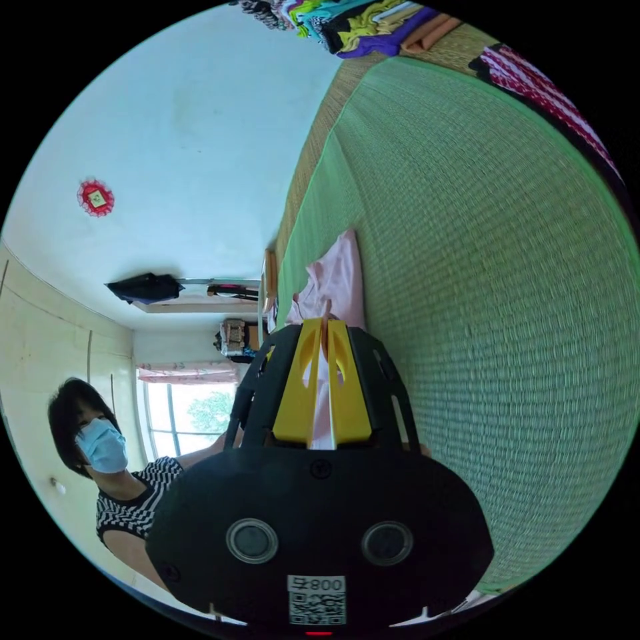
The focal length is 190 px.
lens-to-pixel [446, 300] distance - 0.6 feet
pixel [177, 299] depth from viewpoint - 8.2 feet
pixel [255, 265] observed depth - 6.1 feet
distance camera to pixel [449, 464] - 0.5 feet
